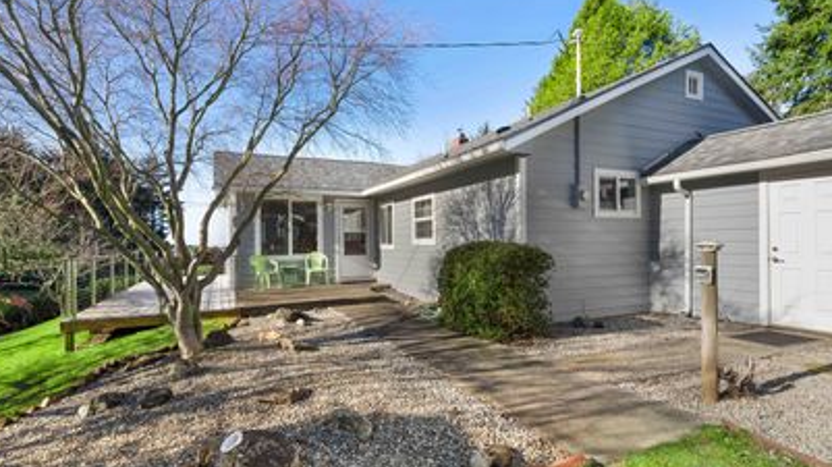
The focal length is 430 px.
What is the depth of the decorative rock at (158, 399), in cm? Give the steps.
Endpoints: (138, 403), (173, 393)
Real size ≈ 32.0 cm
Apparent size = √((173 - 138)² + (403 - 393)²) = 36 px
Depth = focal length · real size / apparent size = 430 · 32.0 / 36 = 382.2 cm
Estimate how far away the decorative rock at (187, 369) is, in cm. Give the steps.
Endpoints: (170, 372), (202, 367)
Real size ≈ 35.0 cm
Apparent size = √((202 - 170)² + (372 - 367)²) = 32 px
Depth = focal length · real size / apparent size = 430 · 35.0 / 32 = 470.3 cm
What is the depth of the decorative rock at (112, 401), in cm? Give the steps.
Endpoints: (90, 402), (129, 398)
Real size ≈ 34.8 cm
Apparent size = √((129 - 90)² + (402 - 398)²) = 39 px
Depth = focal length · real size / apparent size = 430 · 34.8 / 39 = 383.7 cm
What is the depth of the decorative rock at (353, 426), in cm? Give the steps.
Endpoints: (329, 414), (373, 432)
Real size ≈ 34.4 cm
Apparent size = √((373 - 329)² + (432 - 414)²) = 48 px
Depth = focal length · real size / apparent size = 430 · 34.4 / 48 = 308.2 cm
